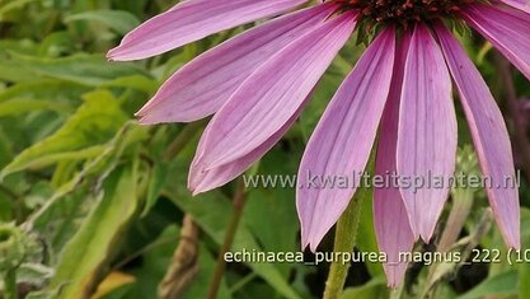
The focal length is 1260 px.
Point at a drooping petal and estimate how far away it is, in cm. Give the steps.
Location: (388, 190)
Endpoints: (390, 284), (398, 40)
Span in pixels = √((398 − 390)² + (284 − 40)²) = 244 px
Actual span ≈ 4.6 cm
Depth = focal length × actual span / span in pixels = 1260 × 4.6 / 244 = 23.8 cm
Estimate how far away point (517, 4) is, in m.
0.243
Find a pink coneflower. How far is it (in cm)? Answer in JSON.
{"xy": [404, 9], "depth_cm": 24.2}
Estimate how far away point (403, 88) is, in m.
0.233
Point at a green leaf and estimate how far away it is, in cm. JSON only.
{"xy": [90, 247], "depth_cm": 29.5}
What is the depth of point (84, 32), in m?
0.389
